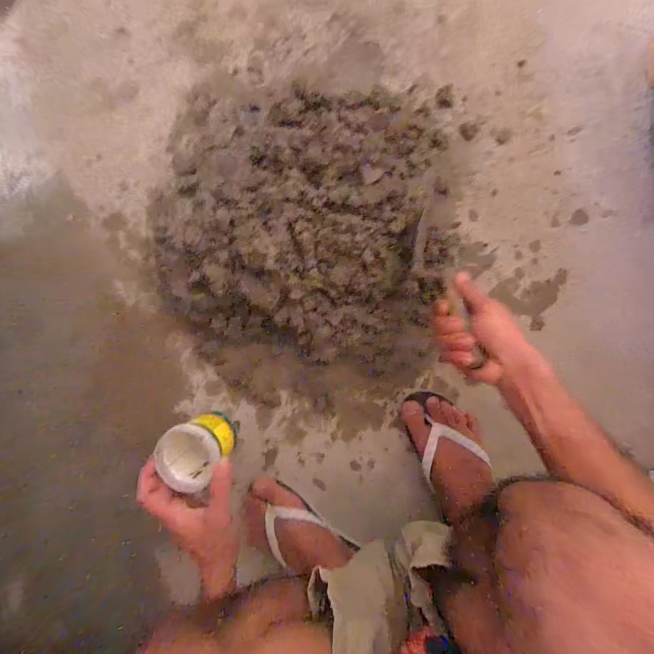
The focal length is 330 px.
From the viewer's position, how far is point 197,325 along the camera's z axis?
1.815 ft

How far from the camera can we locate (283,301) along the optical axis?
0.507m

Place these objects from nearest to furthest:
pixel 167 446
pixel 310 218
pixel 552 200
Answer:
pixel 167 446 → pixel 310 218 → pixel 552 200

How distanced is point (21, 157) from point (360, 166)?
1.916ft

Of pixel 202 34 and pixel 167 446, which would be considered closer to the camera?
pixel 167 446

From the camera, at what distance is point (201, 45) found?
0.547 metres

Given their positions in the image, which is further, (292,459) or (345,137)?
(292,459)

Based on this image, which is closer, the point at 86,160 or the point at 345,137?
the point at 345,137

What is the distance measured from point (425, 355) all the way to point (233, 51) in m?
0.591

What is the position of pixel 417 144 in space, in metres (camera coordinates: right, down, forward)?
(0.144, -0.291, 0.532)

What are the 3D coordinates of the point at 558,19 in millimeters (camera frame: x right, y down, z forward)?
(373, -496, 539)

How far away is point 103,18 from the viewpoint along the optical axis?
56.2cm

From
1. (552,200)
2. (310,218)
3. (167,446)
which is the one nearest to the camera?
(167,446)

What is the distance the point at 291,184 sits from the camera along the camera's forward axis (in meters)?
0.484

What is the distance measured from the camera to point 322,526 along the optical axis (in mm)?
555

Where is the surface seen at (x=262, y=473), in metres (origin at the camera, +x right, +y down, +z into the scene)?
(-0.110, 0.249, 0.570)

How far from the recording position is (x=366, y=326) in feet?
1.724

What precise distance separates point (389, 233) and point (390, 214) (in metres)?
0.032

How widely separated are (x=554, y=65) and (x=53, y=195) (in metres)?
0.861

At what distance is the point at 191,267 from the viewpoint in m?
0.504

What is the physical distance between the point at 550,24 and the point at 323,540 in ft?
3.001

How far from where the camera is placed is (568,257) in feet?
1.804

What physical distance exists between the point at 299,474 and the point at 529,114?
2.298 feet
